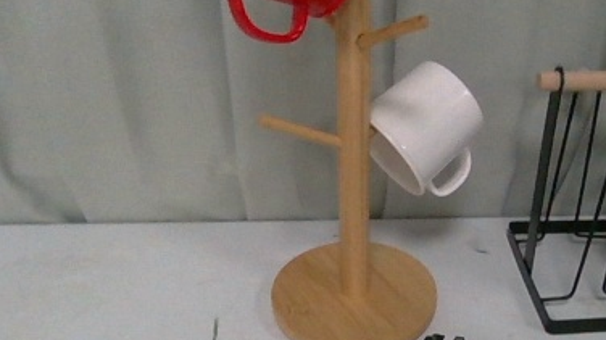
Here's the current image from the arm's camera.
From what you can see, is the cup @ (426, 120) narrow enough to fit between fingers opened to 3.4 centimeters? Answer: no
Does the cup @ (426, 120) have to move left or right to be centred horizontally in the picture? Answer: left
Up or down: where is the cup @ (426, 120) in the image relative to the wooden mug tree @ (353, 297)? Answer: up
